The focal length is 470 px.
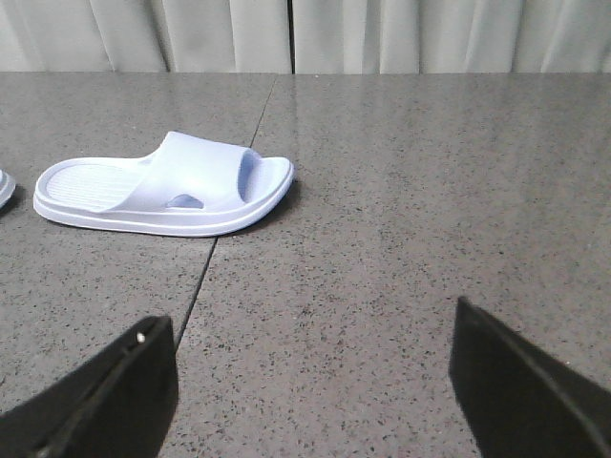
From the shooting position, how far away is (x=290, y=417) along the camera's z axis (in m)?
0.28

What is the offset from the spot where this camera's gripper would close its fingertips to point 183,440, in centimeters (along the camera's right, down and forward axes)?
(-7.0, 9.3, 15.0)

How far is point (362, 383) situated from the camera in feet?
0.96

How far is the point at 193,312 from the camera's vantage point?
0.34m

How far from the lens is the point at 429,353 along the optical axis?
30.7 cm

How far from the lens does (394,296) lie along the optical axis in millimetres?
348

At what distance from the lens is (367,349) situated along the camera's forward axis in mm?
311

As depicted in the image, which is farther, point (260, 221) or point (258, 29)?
point (258, 29)

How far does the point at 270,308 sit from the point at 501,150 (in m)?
0.33

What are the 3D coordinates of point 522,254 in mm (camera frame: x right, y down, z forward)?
(177, 29, 381)

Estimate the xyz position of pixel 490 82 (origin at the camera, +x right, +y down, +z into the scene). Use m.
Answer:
(0.266, -0.193, 0.673)

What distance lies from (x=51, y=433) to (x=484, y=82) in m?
0.71

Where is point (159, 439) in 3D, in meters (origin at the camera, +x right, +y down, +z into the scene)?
(-0.032, 0.049, 0.106)

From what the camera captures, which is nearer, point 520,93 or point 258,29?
point 520,93

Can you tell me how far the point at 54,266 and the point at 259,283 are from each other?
0.17 metres

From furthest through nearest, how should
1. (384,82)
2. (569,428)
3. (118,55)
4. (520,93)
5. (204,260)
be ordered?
(118,55), (384,82), (520,93), (204,260), (569,428)

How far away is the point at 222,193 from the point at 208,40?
1.372 feet

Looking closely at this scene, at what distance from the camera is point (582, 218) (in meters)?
0.42

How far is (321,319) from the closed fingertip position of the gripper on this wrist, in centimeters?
22.0

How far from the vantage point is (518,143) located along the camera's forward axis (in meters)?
0.53

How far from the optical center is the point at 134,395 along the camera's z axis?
0.09m

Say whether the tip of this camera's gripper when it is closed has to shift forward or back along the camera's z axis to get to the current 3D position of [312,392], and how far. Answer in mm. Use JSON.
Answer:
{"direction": "forward", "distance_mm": 171}

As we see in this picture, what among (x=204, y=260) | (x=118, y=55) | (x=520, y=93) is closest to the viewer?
(x=204, y=260)

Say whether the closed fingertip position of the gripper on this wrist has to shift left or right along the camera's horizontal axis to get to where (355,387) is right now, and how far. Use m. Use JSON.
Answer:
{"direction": "right", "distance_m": 0.029}

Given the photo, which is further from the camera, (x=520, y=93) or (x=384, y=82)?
(x=384, y=82)

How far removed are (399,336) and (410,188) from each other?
0.18m

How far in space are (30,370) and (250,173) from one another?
0.779ft
